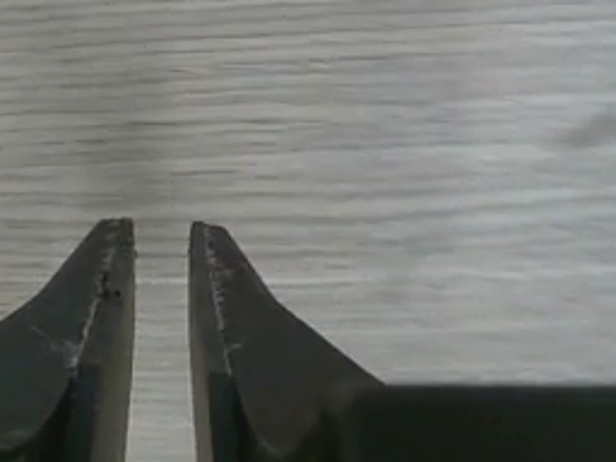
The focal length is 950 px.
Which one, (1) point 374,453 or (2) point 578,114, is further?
(2) point 578,114

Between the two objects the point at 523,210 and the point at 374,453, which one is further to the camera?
the point at 523,210

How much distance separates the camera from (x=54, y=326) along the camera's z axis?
0.319 feet

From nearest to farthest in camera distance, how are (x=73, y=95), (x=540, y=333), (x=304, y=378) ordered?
(x=304, y=378)
(x=73, y=95)
(x=540, y=333)

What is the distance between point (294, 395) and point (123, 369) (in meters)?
0.04

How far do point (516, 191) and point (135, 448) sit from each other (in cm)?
10.6

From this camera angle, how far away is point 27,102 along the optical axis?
203mm

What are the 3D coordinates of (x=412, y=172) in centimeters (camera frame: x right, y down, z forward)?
(2.3, -1.3, 21.4)

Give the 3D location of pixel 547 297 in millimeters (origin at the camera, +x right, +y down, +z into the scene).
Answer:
(53, 14, 224)

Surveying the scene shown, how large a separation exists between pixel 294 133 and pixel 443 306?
0.05 m

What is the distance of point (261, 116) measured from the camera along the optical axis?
208mm

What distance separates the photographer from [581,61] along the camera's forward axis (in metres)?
0.21

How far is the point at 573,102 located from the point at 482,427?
0.614ft

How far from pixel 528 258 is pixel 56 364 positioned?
152 mm

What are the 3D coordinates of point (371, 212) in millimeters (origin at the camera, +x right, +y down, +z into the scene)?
(14, -4, 216)

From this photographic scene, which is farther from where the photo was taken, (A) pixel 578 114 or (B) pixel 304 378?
(A) pixel 578 114

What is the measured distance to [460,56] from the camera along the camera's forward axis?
0.21 metres

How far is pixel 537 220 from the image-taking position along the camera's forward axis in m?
0.22

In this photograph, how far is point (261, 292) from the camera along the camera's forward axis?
0.11 m

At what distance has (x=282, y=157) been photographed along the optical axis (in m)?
0.21

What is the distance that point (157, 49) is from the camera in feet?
0.66

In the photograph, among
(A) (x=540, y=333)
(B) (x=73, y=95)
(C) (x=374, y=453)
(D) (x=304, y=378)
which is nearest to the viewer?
(C) (x=374, y=453)

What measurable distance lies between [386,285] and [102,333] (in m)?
0.13
